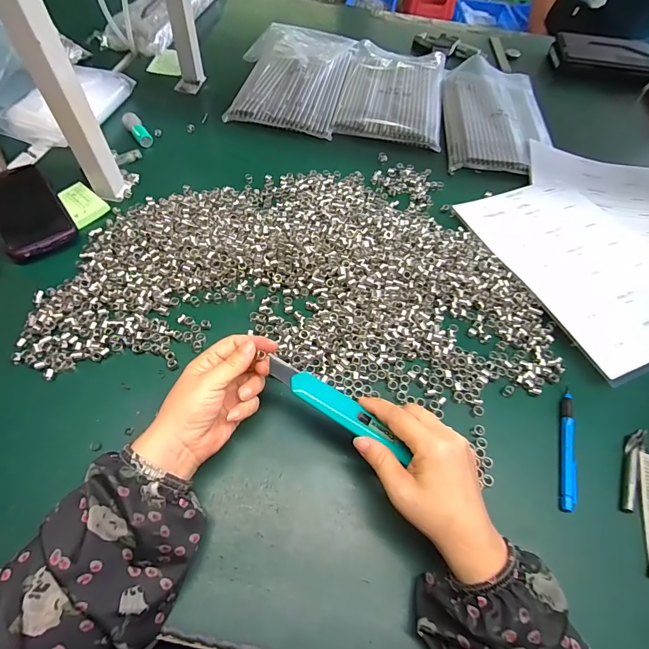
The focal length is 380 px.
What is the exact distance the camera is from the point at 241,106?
65.1 centimetres

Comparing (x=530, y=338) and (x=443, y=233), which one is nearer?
(x=530, y=338)

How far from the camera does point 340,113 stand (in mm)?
668

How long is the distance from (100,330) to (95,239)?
0.142 metres

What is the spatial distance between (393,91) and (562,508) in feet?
2.347

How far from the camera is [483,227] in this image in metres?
0.535

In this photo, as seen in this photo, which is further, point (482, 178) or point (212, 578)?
point (482, 178)

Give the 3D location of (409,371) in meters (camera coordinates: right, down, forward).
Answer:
(0.091, 0.050, 0.407)

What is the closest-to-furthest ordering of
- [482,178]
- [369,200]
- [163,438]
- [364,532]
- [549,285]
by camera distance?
[163,438] → [364,532] → [549,285] → [369,200] → [482,178]

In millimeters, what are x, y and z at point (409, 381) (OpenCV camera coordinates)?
(89, 59, 401)

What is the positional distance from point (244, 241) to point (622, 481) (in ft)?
1.543

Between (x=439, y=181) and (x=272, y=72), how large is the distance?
0.384 meters

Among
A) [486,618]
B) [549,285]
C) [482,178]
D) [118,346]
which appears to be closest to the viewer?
[486,618]

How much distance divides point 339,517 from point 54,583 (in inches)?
8.14

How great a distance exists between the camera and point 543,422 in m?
0.398

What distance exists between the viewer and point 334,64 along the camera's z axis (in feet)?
2.450

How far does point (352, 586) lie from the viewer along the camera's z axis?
1.003ft

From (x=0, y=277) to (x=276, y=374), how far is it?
14.76 inches

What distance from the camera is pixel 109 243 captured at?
473mm

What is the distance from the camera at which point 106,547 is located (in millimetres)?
261

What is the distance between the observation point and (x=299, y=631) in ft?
0.941

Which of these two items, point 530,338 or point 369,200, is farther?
point 369,200

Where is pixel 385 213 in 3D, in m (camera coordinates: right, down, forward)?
(0.084, -0.153, 0.527)
